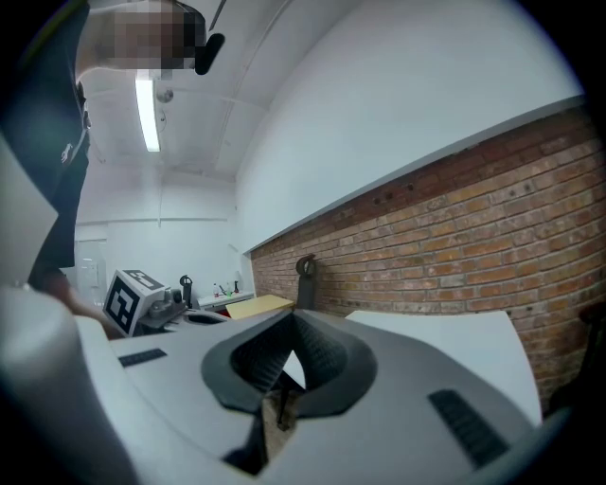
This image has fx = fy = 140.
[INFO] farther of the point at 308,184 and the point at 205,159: the point at 205,159
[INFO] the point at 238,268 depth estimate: 86.7 in
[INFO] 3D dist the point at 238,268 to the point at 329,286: 68.3 in
